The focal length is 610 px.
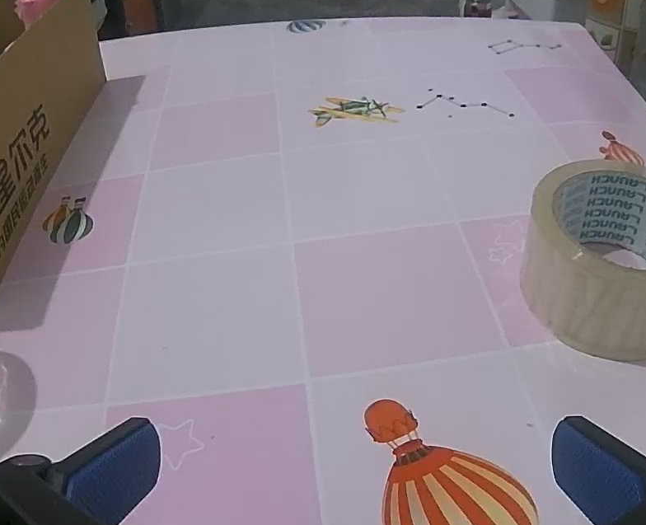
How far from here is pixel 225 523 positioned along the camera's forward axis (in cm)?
22.5

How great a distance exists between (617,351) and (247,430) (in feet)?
0.568

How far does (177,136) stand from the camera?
1.482 feet

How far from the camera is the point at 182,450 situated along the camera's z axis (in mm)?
252

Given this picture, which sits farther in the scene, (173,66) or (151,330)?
(173,66)

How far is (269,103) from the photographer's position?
0.477 metres

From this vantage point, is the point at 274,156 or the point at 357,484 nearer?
the point at 357,484

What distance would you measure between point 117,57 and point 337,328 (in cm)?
45.0

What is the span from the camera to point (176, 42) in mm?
608

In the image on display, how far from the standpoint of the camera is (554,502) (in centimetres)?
21.7

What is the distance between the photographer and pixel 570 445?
0.108 m

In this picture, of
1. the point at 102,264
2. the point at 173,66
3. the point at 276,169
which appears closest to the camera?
the point at 102,264

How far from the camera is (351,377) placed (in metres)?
0.275

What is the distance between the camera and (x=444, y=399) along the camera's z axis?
26.1cm

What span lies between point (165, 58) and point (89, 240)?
28.1cm

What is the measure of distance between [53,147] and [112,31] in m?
1.130

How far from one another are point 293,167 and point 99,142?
0.553 ft

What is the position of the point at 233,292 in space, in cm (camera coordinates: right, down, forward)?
(-4.7, 1.6, 32.2)

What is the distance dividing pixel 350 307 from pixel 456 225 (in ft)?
0.287

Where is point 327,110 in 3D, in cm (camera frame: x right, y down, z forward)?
(0.3, -11.6, 46.1)

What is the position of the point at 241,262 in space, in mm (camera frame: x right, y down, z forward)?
(-45, 0, 338)

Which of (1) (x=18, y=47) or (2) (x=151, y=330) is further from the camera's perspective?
(1) (x=18, y=47)

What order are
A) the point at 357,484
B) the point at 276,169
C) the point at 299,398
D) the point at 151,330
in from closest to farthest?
the point at 357,484
the point at 299,398
the point at 151,330
the point at 276,169
